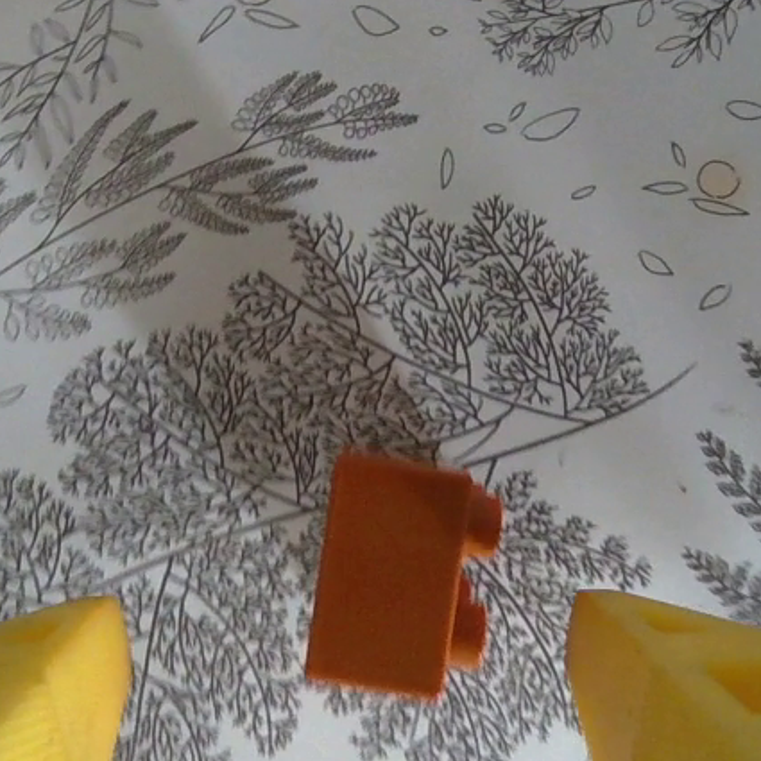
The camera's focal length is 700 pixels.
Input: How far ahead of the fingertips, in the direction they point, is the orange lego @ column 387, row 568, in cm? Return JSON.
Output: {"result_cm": 0.5}
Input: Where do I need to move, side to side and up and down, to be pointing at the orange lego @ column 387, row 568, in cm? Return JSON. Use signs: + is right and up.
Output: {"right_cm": 0.5, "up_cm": 0.6}
